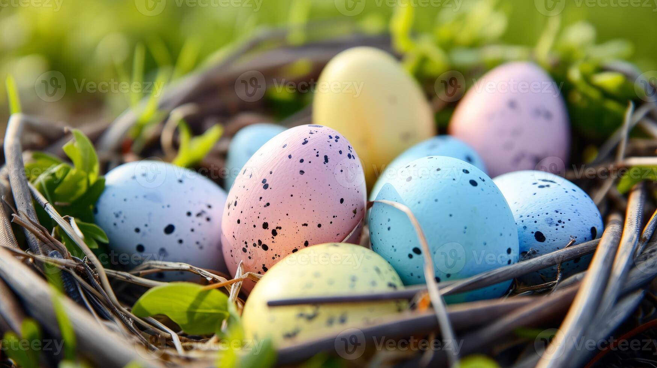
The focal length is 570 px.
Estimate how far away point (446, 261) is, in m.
0.18
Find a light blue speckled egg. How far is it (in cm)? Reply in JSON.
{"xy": [445, 224], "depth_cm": 17.6}
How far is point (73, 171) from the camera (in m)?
0.21
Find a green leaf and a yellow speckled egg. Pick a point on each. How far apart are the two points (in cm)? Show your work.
Green leaf: at (185, 306), depth ≈ 16.6 cm
Yellow speckled egg: at (319, 282), depth ≈ 16.0 cm
Difference in the image plane ≈ 4.0 cm
Depth difference = 16.6 - 16.0 = 0.6 cm
Total distance = sqrt(difference in the image plane^2 + depth difference^2) = sqrt(4.0^2 + 0.6^2) = 4.0 cm
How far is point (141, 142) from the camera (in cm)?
27.8
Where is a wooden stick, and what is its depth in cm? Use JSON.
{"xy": [456, 284], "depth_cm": 16.2}
